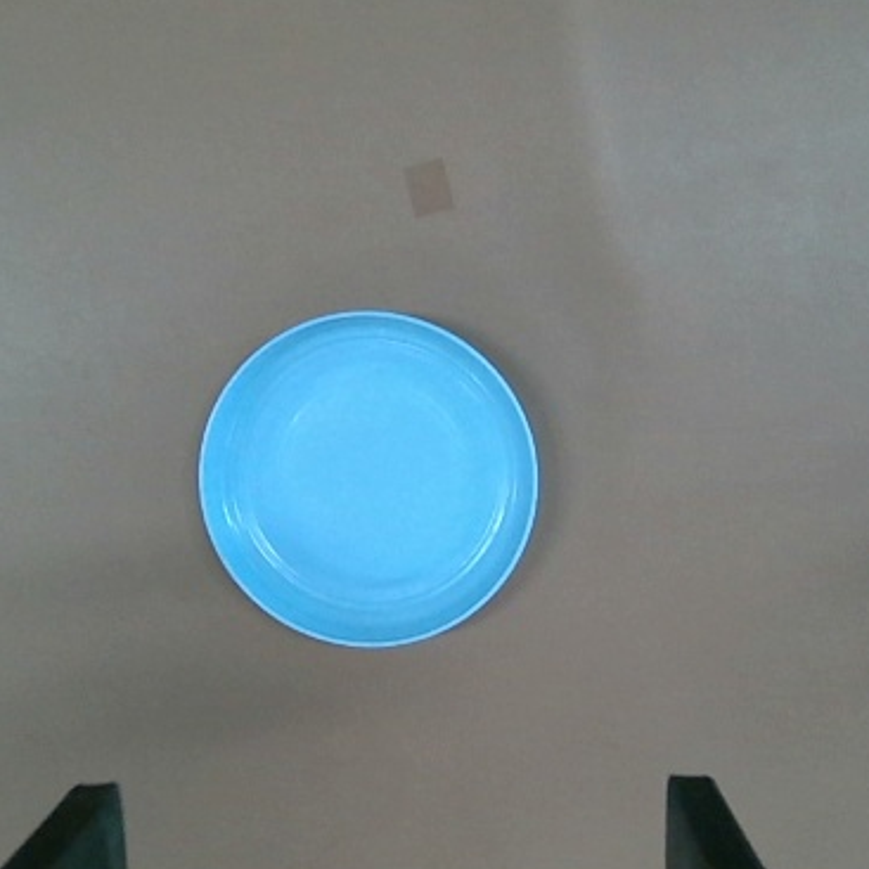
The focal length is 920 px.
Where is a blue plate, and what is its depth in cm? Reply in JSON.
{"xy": [368, 470], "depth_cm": 55.4}
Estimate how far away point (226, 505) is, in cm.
54.6
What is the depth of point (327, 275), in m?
0.55
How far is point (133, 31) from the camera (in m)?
0.53
